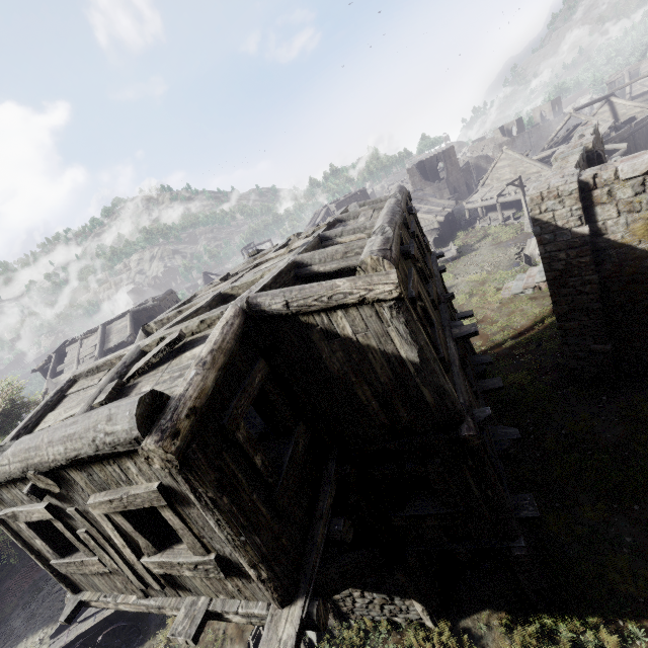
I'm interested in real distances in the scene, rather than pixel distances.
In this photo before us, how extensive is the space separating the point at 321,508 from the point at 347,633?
18.4 feet

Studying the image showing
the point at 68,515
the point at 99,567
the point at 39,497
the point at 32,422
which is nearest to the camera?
the point at 39,497

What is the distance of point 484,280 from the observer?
79.4 feet

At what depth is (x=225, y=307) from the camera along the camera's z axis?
5113mm

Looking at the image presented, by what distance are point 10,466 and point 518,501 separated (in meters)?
8.26

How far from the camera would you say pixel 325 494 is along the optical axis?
4.94m

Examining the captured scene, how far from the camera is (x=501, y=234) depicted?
30.2 m

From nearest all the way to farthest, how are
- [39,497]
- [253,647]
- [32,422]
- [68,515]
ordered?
[39,497] → [68,515] → [32,422] → [253,647]

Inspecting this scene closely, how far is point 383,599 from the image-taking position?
7250 mm

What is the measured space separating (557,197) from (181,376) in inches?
441

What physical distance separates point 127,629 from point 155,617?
0.85 m

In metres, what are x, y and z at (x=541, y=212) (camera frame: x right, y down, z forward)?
(6.74, -3.47, 10.05)

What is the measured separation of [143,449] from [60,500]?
2.48 meters

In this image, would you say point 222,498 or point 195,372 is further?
point 195,372

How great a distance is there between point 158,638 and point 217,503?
1121cm

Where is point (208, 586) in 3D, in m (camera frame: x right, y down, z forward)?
(-1.55, 3.52, 4.34)

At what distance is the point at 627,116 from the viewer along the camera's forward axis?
33375 mm

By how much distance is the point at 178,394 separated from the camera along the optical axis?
11.8ft

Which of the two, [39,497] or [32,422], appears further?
[32,422]

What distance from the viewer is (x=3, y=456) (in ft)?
14.1

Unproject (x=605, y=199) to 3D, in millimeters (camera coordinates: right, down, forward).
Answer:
(8016, -3526, 9211)

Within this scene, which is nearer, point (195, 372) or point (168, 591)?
point (195, 372)

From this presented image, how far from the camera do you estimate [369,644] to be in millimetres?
7477
